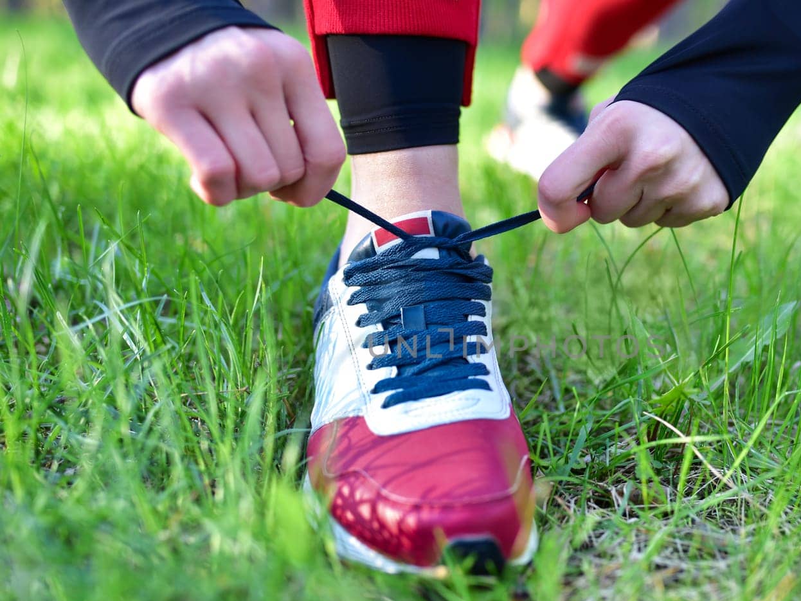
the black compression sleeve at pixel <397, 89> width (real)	7.3 centimeters
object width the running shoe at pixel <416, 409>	9.9 centimeters
